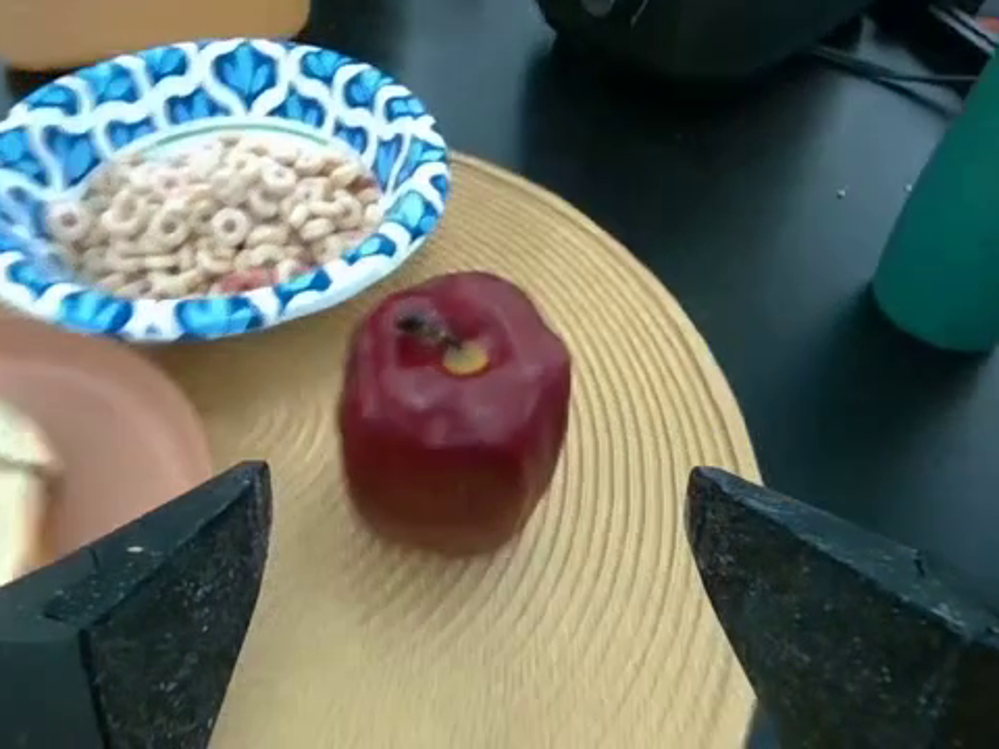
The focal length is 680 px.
**Question:** To drag the bowl seen at (x=173, y=94) away from the centre of the photo, which way should it be pulled, right or left?
**Answer:** left

**Question:** Starting at the middle of the photo, does the path to the bowl seen at (x=173, y=94) head away from or towards the right border?
**Answer:** away from

